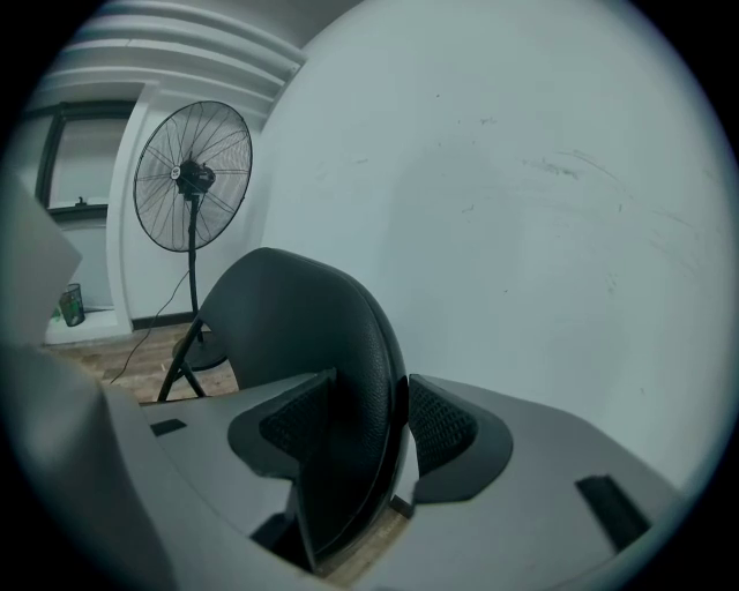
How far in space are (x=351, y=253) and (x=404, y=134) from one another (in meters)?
0.289

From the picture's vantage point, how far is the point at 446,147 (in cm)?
24.4

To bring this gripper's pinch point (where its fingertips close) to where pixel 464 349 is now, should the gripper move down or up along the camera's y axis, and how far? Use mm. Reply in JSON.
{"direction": "down", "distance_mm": 40}

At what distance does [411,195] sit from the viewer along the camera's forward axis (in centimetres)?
29.6

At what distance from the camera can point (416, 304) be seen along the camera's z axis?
12.10 inches

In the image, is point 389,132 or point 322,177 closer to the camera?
point 389,132

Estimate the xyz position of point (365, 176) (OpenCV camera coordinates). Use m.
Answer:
(-0.009, -0.269, 0.362)

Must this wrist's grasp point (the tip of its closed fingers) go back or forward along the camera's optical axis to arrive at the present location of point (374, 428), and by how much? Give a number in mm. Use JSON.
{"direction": "back", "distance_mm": 21}

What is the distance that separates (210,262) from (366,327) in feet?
5.085

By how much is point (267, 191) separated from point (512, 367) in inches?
44.92

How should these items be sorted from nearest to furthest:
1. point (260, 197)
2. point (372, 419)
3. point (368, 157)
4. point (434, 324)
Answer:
point (372, 419)
point (434, 324)
point (368, 157)
point (260, 197)

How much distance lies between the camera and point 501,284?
0.219 metres

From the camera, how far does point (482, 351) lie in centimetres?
24.1

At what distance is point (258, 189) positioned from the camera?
34.71 inches

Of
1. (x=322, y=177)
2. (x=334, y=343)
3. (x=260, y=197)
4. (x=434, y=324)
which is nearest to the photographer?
(x=334, y=343)

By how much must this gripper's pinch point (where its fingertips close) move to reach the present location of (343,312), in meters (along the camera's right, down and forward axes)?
(-0.010, -0.040, 0.008)

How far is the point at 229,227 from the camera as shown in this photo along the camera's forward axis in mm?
1060

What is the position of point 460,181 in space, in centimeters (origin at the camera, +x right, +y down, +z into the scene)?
(14.9, -18.1, 24.1)

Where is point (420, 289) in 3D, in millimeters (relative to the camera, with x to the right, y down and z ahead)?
(91, -5, 301)

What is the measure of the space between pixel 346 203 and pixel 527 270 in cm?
39.3

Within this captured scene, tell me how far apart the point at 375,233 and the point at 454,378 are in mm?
315

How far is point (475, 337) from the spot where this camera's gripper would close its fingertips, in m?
0.224

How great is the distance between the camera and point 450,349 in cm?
27.2

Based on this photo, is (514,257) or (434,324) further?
(434,324)

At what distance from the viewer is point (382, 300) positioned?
13.87 inches

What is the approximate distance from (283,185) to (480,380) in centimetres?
90.7

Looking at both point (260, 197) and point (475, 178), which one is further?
point (260, 197)
